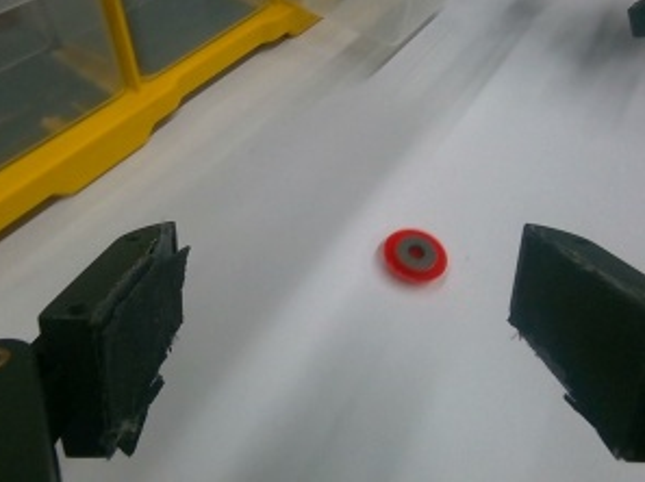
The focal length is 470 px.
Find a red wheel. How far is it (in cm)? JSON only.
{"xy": [413, 250], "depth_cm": 21.7}
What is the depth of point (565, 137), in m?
0.281
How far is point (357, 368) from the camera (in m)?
0.186
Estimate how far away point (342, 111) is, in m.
0.285
